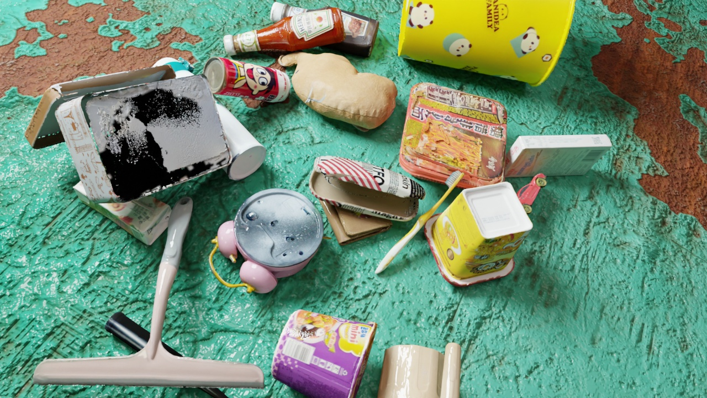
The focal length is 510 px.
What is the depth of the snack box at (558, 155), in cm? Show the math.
Edges: (506, 154), (606, 151)
Real size ≈ 16.1 cm
Size in the image = sqrt((606 - 506)^2 + (154 - 151)^2) = 100 px
Distance = focal length * real size / size in the image = 510 * 16.1 / 100 = 82.1 cm
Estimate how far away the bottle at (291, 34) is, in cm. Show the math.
Edges: (224, 47), (343, 23)
Real size ≈ 20.8 cm
Size in the image = sqrt((343 - 224)^2 + (47 - 23)^2) = 121 px
Distance = focal length * real size / size in the image = 510 * 20.8 / 121 = 87.7 cm
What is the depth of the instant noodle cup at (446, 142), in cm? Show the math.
Edges: (402, 136), (506, 135)
Real size ≈ 16.5 cm
Size in the image = sqrt((506 - 402)^2 + (136 - 135)^2) = 104 px
Distance = focal length * real size / size in the image = 510 * 16.5 / 104 = 80.9 cm
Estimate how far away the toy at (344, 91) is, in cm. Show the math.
Edges: (277, 59), (390, 114)
Real size ≈ 20.7 cm
Size in the image = sqrt((390 - 277)^2 + (114 - 59)^2) = 126 px
Distance = focal length * real size / size in the image = 510 * 20.7 / 126 = 83.8 cm
